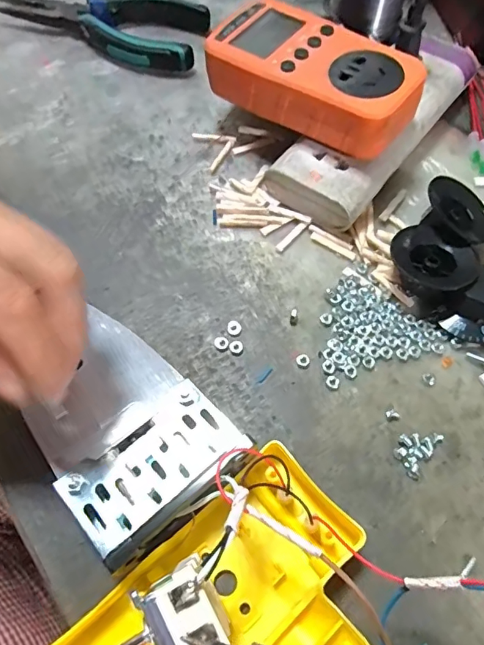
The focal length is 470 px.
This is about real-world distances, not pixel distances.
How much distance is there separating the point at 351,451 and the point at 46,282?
6.46 inches

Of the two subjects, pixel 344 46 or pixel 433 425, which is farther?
pixel 344 46

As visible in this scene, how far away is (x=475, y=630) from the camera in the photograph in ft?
0.666

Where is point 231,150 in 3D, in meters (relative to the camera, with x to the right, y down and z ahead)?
(-0.007, -0.117, 0.325)

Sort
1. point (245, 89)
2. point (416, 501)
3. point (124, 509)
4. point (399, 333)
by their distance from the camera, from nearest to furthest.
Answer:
point (124, 509)
point (416, 501)
point (399, 333)
point (245, 89)

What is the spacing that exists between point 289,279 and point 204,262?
0.053 m

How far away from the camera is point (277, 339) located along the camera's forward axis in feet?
0.870

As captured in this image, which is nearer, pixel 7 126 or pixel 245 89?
pixel 245 89

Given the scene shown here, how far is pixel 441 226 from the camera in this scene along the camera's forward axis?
274mm

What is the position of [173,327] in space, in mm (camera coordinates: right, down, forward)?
(-39, 3, 268)

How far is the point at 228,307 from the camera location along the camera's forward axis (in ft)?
0.899

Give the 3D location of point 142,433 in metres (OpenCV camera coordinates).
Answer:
(-0.047, 0.052, 0.220)

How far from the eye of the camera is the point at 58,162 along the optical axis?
0.321m

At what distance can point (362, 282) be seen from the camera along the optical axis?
27.8 centimetres

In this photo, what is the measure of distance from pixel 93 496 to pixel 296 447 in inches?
3.91

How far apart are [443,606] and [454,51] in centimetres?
35.3

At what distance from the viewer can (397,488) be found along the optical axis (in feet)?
0.752

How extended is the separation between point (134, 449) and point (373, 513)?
0.120 metres

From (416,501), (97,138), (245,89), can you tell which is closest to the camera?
(416,501)

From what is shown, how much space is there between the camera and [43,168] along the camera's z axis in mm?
318

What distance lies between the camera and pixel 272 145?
0.331 meters

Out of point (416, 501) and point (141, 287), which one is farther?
point (141, 287)

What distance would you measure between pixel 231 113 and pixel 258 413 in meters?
0.218
